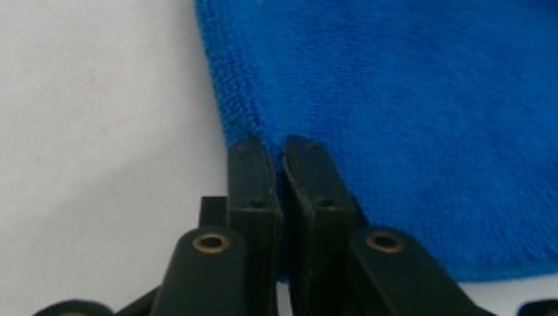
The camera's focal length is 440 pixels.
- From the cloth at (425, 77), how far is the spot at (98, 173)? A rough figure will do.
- 10 cm
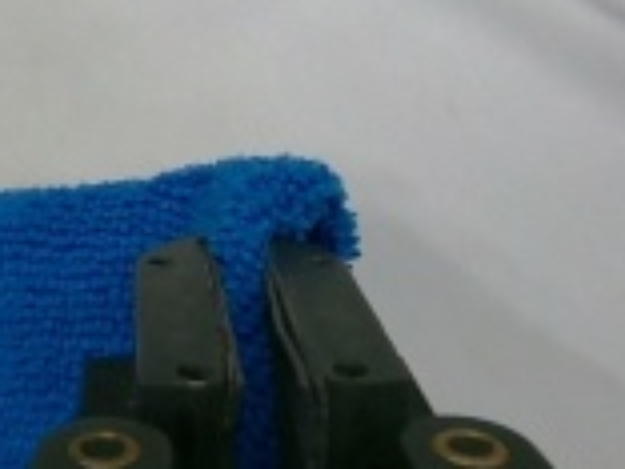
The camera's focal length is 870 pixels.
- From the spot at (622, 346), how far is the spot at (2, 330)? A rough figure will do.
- 9 cm
